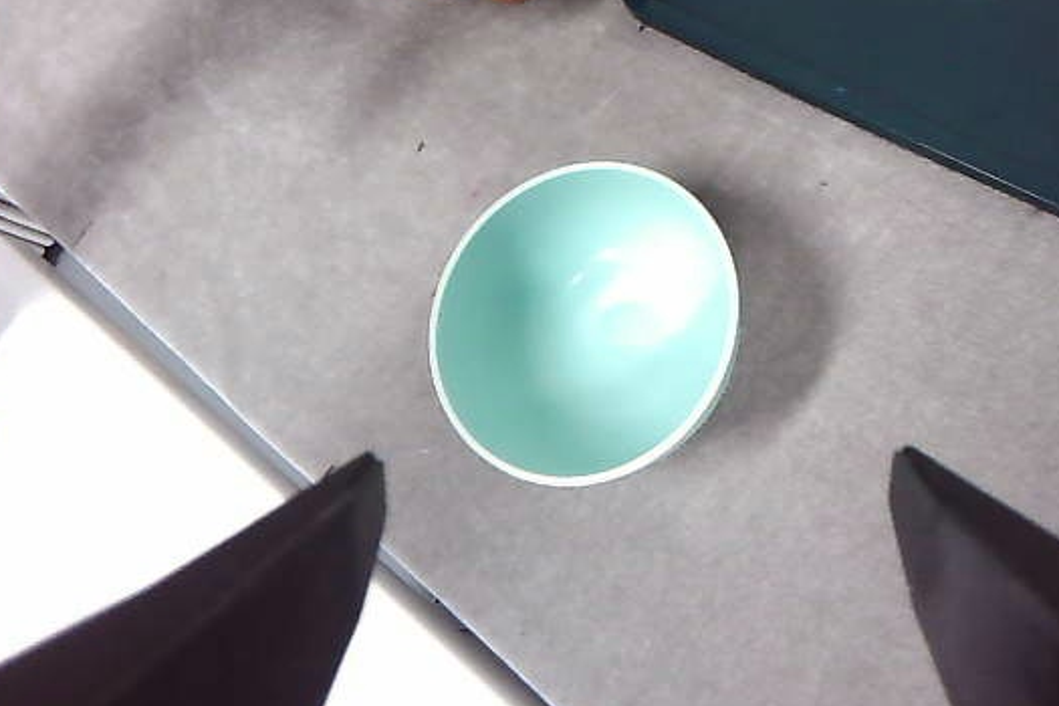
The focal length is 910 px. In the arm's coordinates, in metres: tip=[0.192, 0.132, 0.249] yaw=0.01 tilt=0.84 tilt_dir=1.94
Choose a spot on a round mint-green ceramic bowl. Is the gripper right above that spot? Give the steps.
Round mint-green ceramic bowl: at (583, 329)
Where the gripper would land: (869, 583)
Offset right in the image ≈ -0.107 m
Offset up in the image ≈ 0.101 m
Image right, in the arm's axes = (cos(yaw), sin(yaw)) = (cos(0.01), sin(0.01)) = (1.000, 0.010)
Image up, in the arm's axes = (-sin(yaw), cos(yaw)) = (-0.010, 1.000)
Move = offset right × image right + offset up × image up = -0.107 × (1.000, 0.010) + 0.101 × (-0.010, 1.000) = (-0.108, 0.100) m
Goal = tip + move = (0.192, 0.132) + (-0.108, 0.100) = (0.084, 0.232) m
Length of the move = √((-0.108)² + 0.100²) = 0.147 m
Lined up (within 0.02 m)? 0.147 ≥ 0.02, so no
